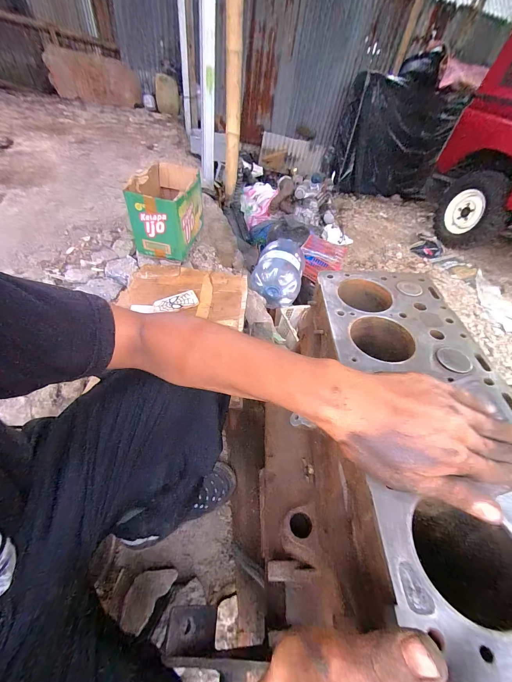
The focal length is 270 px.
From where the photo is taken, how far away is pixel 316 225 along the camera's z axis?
73.84 inches

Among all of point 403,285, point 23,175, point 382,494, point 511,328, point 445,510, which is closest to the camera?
point 382,494

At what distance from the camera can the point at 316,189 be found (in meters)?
1.755

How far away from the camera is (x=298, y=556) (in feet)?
1.257

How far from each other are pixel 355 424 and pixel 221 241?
4.418 feet

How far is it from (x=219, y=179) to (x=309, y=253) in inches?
45.44

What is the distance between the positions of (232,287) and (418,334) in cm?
81.2

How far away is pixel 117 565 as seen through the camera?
56.3cm

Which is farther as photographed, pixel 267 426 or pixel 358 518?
pixel 267 426

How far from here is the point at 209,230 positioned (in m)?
1.489

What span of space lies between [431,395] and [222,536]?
0.598 meters

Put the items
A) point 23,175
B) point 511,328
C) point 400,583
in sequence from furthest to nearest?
point 511,328
point 23,175
point 400,583

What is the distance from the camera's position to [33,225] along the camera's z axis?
1.214m

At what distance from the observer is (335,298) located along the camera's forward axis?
38.6 centimetres

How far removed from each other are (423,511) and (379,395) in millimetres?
157

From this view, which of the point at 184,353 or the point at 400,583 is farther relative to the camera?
the point at 184,353

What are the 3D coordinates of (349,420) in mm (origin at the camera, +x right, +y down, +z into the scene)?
(72, 62, 207)

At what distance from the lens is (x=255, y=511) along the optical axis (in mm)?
619

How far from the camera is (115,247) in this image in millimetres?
1191

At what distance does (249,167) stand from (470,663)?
2.611 metres

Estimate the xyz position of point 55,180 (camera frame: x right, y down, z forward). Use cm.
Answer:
(-114.4, -91.8, 151.9)

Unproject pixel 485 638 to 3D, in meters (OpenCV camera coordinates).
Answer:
(0.142, 0.184, 0.164)

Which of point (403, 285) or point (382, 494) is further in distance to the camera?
point (403, 285)
